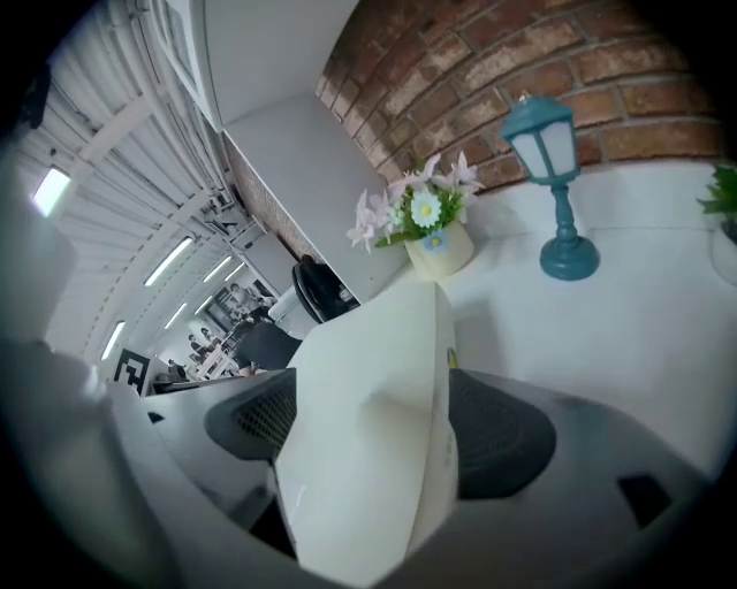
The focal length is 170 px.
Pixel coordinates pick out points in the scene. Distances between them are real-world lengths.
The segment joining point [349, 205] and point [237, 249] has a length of 284.5 centimeters.
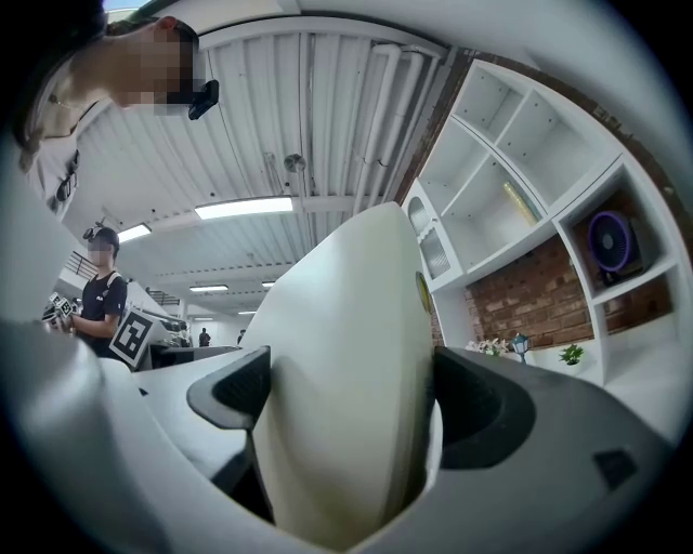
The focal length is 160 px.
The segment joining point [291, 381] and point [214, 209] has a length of 228.1 centimeters.
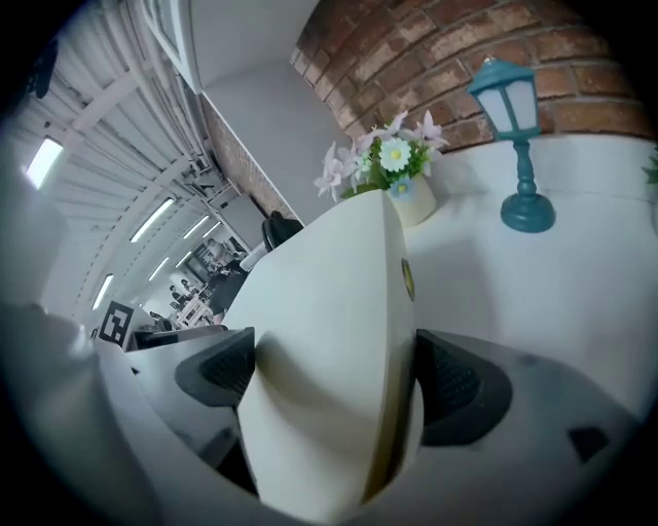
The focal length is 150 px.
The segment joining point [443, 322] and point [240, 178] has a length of 278.9 centimeters.
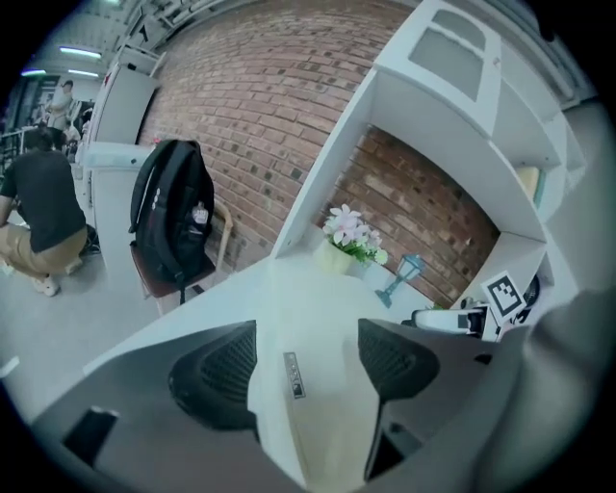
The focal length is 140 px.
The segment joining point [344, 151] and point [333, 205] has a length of 25.0 centimeters.
